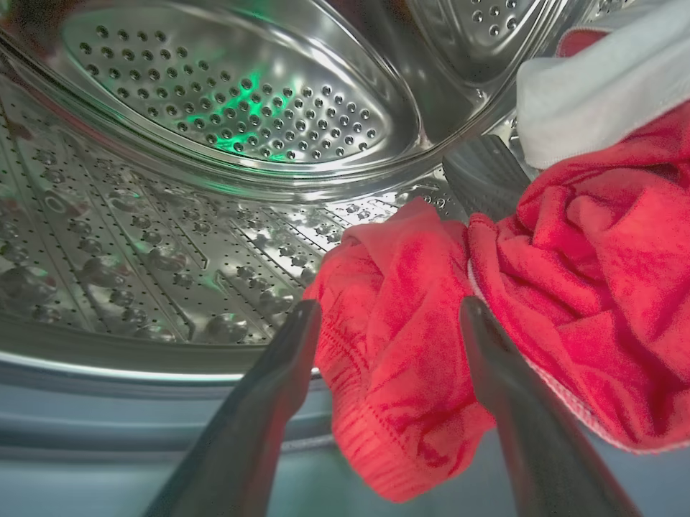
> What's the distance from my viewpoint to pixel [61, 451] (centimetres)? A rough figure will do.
13 centimetres
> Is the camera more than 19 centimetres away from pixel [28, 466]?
no
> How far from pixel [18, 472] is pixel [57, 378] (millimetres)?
35 millimetres
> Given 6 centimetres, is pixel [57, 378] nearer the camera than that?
no
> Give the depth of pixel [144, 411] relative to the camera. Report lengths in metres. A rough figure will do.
0.15 metres
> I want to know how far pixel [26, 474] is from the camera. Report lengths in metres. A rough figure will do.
0.12 metres
